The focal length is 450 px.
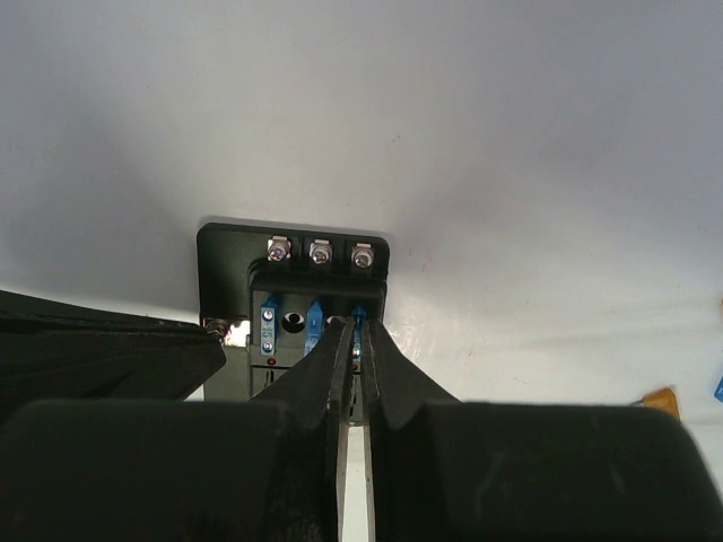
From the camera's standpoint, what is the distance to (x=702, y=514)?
0.097 ft

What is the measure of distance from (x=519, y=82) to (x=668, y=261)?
0.09 m

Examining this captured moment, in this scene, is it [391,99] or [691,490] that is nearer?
[691,490]

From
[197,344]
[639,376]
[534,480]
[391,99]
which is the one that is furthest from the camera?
[639,376]

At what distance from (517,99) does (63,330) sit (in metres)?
0.15

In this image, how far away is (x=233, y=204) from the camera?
15.6 cm

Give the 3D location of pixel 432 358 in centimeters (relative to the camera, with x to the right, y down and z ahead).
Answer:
(2.8, 3.5, 18.4)

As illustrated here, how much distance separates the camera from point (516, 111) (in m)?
0.14

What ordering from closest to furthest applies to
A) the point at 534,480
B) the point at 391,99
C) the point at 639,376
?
the point at 534,480
the point at 391,99
the point at 639,376

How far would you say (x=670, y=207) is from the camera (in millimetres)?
158

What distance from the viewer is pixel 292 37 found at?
5.31 inches

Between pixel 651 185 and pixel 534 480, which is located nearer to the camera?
pixel 534 480

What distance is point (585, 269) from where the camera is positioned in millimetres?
168

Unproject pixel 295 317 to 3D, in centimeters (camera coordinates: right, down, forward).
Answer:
(-2.6, 1.6, 16.5)

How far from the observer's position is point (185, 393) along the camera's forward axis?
167mm

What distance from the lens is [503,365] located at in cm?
18.5

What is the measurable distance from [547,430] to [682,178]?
0.533 feet

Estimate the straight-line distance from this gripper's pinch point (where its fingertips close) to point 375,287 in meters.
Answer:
0.02

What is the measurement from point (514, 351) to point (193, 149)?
0.474 feet

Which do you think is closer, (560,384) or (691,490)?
(691,490)

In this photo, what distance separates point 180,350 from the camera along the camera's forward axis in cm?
15.6

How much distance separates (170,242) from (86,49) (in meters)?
0.07

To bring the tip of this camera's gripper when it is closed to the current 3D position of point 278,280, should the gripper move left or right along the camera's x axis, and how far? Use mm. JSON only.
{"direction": "left", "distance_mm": 24}

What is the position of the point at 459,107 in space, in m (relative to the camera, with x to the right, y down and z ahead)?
(0.031, -0.054, 0.144)

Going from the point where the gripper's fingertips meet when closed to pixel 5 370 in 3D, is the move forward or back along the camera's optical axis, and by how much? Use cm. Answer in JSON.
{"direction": "back", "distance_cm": 5.0}

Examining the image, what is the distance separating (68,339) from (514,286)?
15.0 cm

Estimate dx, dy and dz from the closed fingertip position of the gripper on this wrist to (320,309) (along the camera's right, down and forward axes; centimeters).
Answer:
(-1.0, -0.5, 0.7)
